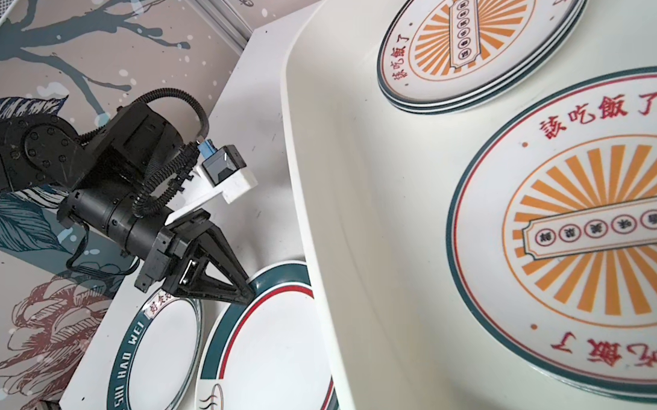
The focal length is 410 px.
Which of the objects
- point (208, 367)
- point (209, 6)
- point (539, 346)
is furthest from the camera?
point (209, 6)

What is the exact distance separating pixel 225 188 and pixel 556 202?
10.29 inches

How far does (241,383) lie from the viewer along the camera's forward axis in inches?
14.77

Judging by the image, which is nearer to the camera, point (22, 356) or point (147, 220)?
point (147, 220)

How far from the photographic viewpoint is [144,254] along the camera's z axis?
376mm

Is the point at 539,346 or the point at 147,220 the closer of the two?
the point at 539,346

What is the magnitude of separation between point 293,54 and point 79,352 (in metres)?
0.607

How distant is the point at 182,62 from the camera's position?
0.768m

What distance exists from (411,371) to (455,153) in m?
0.171

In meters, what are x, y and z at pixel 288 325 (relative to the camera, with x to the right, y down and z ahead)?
(-0.039, 0.105, 0.373)

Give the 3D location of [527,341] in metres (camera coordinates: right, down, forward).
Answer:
(0.108, 0.071, 0.233)

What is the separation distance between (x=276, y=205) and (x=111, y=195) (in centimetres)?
17.9

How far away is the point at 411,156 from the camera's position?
376 millimetres

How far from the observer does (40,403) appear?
0.626 metres

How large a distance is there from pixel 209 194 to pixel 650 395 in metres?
0.326

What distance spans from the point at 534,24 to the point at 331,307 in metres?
0.264

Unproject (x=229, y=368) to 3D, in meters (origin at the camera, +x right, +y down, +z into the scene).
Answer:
(-0.099, 0.153, 0.393)

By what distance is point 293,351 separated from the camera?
0.356 m

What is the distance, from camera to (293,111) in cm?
37.5

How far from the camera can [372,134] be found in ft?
1.388

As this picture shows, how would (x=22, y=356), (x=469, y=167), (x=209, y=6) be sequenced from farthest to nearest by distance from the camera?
1. (x=209, y=6)
2. (x=22, y=356)
3. (x=469, y=167)

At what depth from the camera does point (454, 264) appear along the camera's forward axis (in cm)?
27.3

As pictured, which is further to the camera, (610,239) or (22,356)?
(22,356)
